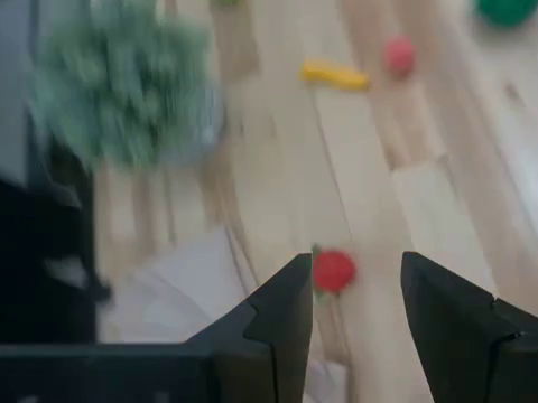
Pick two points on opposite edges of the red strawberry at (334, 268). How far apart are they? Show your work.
Actual span ≈ 2.9 cm
Edges: (334, 251), (334, 291)
Span in the image = 291 − 251 = 40 px
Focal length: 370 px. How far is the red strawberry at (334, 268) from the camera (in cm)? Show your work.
Distance = focal length × actual span / span in the image = 370 × 2.9 / 40 = 26.8 cm
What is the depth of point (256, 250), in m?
0.317
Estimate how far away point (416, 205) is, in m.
0.275
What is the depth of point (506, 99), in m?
0.267
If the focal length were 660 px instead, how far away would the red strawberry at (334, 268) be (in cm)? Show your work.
Distance = focal length × actual span / span in the image = 660 × 2.9 / 40 = 47.9 cm
